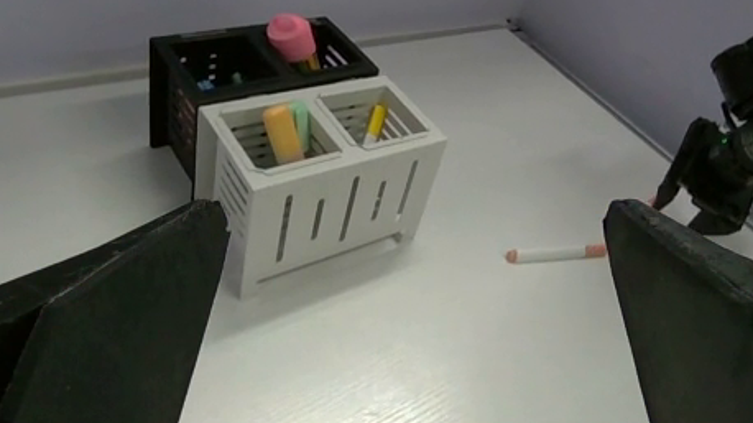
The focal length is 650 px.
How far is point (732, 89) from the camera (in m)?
0.614
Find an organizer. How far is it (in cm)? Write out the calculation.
Position in the image: (352, 196)
Endpoints: (294, 91), (350, 249)
Span in pixels = √((350 - 294)² + (249 - 91)²) = 168 px
Real span ≈ 15.2 cm
Distance from the camera = focal length · real span / span in pixels = 650 · 15.2 / 168 = 58.8 cm
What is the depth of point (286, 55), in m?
0.623
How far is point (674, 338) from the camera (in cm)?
11.0
